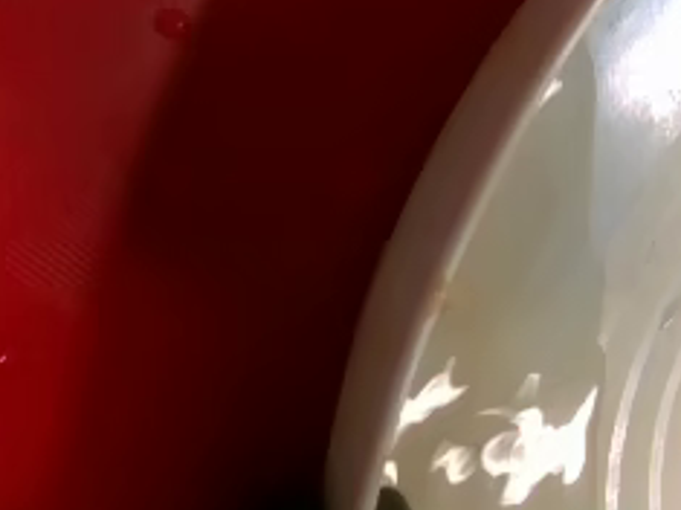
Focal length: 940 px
Please report the distance between the lens and point (386, 42). Reply in plain English.
It's roughly 8.8 centimetres from the lens.

Determine the distance from point (33, 204) to point (667, 256). Reply in plain English.
7.4 centimetres or so.

I'd like the distance from the camera to point (42, 13). Reply in plain English.
The depth is 7.1 centimetres.

How far away does point (499, 378) sit from the point where this was shot? Reply in plain English.
10.5 centimetres, roughly.

What's the depth of point (33, 204) in this frame? Reply in plain English.
Approximately 7.5 centimetres.

Find the distance between point (276, 331) and the camera. Reply in plain English.
Close to 9.1 centimetres.

Need depth of point (667, 256) from the camera. Reply in plain English.
I'd say 11.2 centimetres.

